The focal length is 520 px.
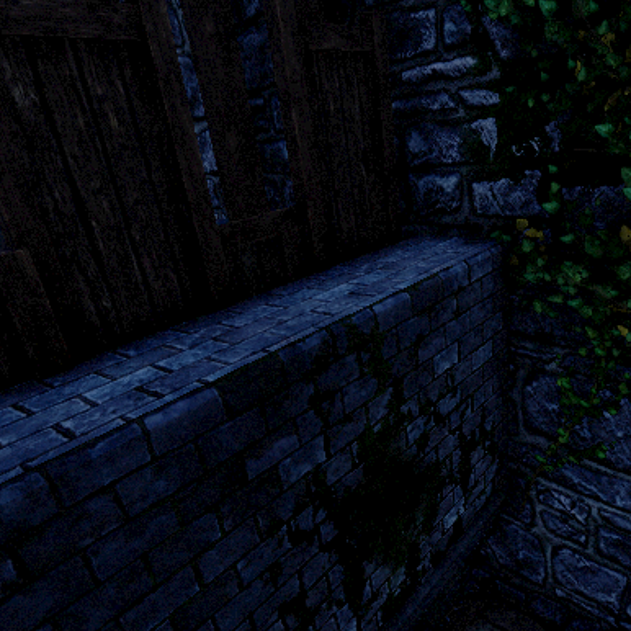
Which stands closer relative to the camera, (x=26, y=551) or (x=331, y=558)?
(x=26, y=551)

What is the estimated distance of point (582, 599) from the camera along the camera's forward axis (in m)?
4.72

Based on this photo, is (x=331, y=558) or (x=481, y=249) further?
(x=481, y=249)

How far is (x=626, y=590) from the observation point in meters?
4.31

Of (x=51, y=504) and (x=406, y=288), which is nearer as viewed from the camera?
(x=51, y=504)

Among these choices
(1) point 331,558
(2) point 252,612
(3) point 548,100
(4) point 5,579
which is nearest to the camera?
(4) point 5,579

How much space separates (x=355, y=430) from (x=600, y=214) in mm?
2396

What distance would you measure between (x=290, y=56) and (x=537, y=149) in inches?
73.6

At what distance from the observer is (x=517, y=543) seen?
17.0ft

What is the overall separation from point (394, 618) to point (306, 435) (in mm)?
2037

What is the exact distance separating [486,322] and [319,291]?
1.52m

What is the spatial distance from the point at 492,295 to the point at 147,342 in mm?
2674

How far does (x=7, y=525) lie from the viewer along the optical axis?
1829 mm

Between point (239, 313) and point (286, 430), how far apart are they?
0.95 meters

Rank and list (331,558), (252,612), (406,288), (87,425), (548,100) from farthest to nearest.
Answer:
1. (548,100)
2. (406,288)
3. (331,558)
4. (252,612)
5. (87,425)

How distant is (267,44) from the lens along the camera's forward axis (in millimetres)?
5903

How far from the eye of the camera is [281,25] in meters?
3.64

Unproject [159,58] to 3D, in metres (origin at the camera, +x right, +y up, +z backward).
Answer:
(-0.78, 1.31, -3.09)

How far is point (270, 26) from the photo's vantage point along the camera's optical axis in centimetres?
368

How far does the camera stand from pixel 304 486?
2859mm

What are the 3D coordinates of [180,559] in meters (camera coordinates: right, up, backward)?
(-0.60, -1.11, -2.32)

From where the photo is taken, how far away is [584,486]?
14.4 feet

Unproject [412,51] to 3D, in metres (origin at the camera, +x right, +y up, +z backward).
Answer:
(0.83, 2.12, -4.58)
